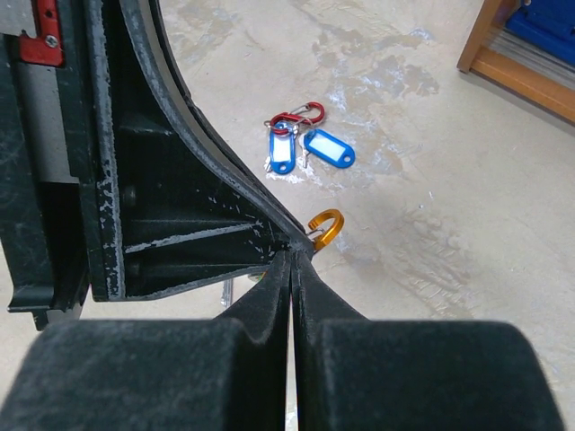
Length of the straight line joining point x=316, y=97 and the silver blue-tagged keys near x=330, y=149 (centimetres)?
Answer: 5.7 centimetres
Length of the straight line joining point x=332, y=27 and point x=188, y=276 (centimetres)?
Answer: 30.9 centimetres
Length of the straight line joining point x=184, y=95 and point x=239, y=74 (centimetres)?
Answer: 24.8 centimetres
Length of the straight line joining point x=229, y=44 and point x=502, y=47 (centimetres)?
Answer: 25.6 centimetres
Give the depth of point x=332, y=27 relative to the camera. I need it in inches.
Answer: 13.6 inches
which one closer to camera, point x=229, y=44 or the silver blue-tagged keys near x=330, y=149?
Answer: the silver blue-tagged keys near x=330, y=149
